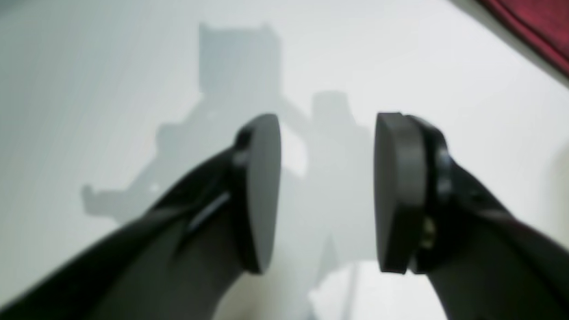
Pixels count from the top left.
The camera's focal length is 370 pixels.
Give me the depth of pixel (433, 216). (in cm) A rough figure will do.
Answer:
8
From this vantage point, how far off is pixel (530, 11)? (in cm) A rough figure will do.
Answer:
17
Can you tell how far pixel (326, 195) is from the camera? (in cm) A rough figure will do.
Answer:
18
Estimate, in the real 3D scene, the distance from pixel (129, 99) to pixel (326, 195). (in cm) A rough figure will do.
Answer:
11
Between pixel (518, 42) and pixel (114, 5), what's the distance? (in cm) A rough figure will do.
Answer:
21
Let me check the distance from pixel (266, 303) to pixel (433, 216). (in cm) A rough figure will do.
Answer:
13
